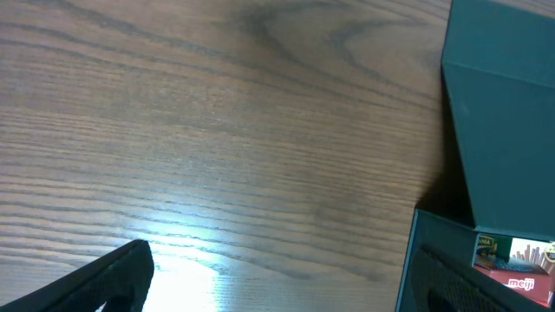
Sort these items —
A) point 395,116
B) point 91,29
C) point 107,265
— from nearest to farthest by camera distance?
1. point 107,265
2. point 91,29
3. point 395,116

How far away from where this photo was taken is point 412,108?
30.6 centimetres

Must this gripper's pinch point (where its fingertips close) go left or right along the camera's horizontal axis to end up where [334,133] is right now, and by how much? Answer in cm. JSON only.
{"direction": "right", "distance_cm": 5.8}

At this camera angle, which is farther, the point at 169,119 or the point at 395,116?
the point at 395,116

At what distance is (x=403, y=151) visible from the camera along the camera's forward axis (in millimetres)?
308

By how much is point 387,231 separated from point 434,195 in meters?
0.07

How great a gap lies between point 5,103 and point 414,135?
1.306 ft

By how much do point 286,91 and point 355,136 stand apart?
86 mm

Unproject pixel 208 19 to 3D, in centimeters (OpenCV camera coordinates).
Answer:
(-6.9, -13.3, 27.1)

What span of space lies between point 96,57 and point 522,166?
41.9 cm

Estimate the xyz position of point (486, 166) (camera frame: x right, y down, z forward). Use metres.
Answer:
(0.194, 0.010, 0.262)

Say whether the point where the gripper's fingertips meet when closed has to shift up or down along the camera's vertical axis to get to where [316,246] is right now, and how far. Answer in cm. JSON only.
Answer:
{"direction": "down", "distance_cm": 6.2}

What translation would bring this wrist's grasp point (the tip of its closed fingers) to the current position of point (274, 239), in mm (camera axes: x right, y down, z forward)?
(-5, 52, 197)

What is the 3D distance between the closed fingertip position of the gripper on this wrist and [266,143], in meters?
0.20

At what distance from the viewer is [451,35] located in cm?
30.8

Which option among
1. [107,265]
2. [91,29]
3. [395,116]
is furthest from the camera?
[395,116]

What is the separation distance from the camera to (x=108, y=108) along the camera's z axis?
0.861 feet

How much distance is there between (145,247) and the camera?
9.2 cm

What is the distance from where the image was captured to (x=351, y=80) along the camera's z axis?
295 mm

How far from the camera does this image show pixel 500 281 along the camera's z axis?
0.23 meters

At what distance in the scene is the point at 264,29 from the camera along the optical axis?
0.28 m

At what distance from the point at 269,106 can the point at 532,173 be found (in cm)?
26.6

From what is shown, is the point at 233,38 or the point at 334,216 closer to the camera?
the point at 233,38

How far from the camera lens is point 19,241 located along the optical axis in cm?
25.7

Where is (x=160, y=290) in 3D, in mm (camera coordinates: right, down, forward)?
(-118, 134, 278)

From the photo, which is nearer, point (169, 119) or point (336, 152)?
point (169, 119)

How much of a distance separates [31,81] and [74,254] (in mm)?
164
